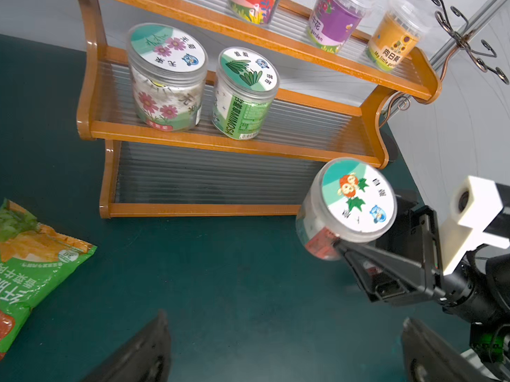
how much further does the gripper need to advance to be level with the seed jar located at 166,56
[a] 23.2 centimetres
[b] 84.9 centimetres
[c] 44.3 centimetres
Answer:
a
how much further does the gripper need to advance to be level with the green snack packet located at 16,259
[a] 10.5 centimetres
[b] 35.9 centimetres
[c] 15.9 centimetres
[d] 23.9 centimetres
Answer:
c
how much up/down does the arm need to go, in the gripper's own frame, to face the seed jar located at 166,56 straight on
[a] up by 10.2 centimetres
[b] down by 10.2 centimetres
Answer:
a
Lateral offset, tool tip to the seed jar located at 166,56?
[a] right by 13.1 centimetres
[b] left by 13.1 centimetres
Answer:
b
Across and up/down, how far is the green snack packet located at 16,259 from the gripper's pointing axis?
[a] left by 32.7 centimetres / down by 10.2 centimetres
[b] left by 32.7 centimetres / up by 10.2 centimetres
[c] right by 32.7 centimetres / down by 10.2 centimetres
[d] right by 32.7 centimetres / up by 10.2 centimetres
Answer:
a
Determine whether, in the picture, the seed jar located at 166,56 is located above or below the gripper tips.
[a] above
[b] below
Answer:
a
